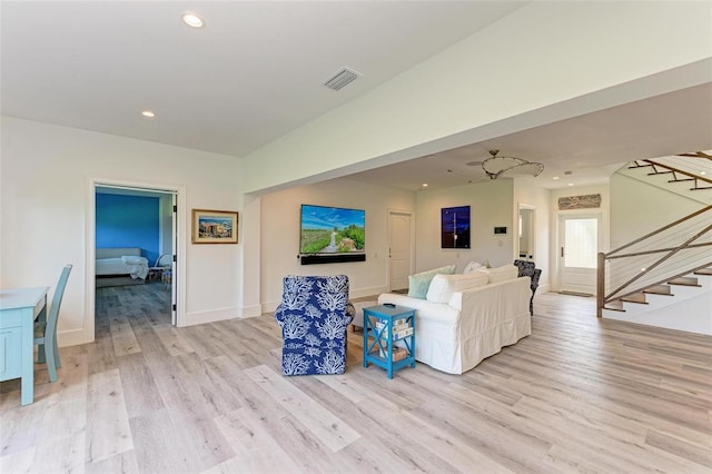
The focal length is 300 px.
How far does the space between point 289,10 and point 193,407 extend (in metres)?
2.99

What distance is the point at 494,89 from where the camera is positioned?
1976 millimetres

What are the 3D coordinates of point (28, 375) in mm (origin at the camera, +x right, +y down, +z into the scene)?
(-2697, 1140, 2510)

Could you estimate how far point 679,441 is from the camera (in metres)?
2.07

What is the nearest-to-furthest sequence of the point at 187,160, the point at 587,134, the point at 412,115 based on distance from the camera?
the point at 412,115
the point at 587,134
the point at 187,160

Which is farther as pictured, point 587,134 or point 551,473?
point 587,134

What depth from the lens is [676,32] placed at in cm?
137

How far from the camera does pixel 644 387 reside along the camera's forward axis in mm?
2803

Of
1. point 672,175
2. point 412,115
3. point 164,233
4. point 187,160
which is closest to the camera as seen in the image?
point 412,115

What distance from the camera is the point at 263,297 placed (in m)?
5.64

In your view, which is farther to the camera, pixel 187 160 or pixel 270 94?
pixel 187 160

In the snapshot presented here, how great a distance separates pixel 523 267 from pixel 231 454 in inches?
207

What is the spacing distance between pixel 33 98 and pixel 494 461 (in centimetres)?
509

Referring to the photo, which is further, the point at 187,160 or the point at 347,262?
the point at 347,262

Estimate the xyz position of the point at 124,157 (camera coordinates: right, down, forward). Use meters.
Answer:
(-3.25, -1.12, 4.28)

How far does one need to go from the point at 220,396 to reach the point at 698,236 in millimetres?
6826

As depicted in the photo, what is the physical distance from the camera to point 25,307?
2510 mm

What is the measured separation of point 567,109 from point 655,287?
559 cm

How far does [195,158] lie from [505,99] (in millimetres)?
4574

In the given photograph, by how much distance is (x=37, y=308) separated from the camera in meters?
3.09

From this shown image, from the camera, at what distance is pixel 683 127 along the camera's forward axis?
3.42 metres

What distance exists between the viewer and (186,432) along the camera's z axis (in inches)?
85.0

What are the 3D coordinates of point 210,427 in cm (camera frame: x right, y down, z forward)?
(-105, 139, 221)
